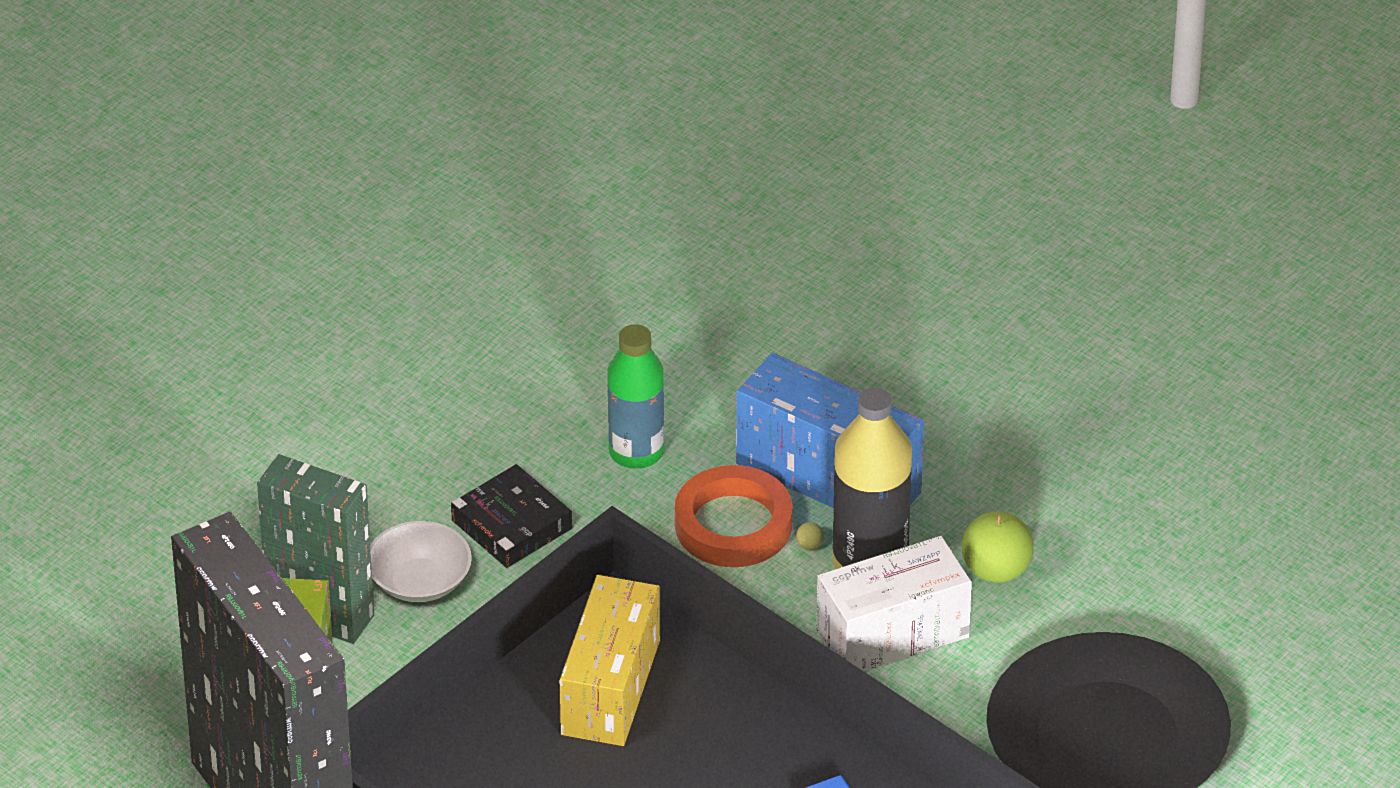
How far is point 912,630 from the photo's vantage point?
17.474ft

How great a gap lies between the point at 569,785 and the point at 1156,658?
54.9 cm

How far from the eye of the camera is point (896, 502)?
17.536ft

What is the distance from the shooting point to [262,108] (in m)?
5.884

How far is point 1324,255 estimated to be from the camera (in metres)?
5.730

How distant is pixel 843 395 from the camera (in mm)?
5453

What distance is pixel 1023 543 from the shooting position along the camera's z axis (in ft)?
17.660

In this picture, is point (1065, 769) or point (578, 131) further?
point (578, 131)

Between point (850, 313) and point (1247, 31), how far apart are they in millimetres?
583

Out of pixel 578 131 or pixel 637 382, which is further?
pixel 578 131

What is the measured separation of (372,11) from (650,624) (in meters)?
0.959

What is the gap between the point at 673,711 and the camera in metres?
5.298

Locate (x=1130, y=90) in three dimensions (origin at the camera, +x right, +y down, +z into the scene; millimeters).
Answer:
(432, -305, 5902)

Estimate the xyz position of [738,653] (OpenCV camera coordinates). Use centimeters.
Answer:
(3.5, 23.6, 534.8)

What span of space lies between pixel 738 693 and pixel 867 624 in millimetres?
134

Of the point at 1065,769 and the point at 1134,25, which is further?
the point at 1134,25

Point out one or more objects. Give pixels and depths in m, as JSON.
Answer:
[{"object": "ball", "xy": [810, 535], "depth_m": 5.429}, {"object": "bottle", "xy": [635, 401], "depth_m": 5.460}]

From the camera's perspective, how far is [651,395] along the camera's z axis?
5461mm
